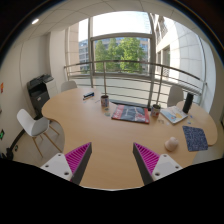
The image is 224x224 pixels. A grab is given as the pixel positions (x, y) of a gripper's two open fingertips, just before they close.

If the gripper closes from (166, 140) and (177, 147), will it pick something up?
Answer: Yes

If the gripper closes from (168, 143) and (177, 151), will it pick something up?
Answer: No

